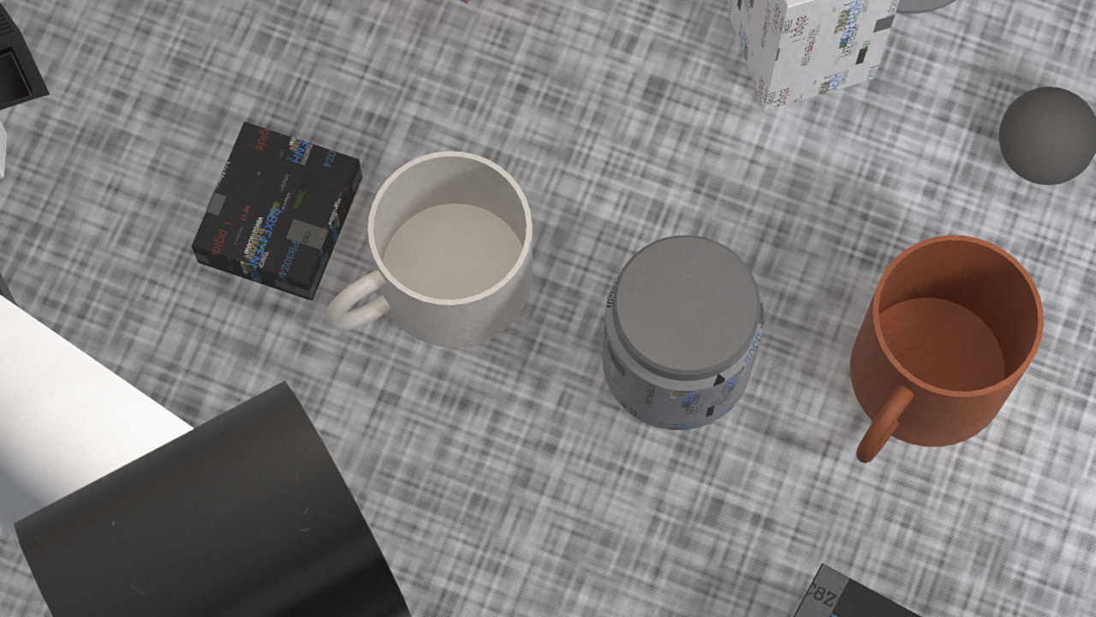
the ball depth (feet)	4.4
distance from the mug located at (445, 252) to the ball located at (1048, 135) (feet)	1.1
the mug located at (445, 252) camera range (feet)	4.5
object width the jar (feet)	0.3
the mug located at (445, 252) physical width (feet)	0.3
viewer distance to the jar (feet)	4.1
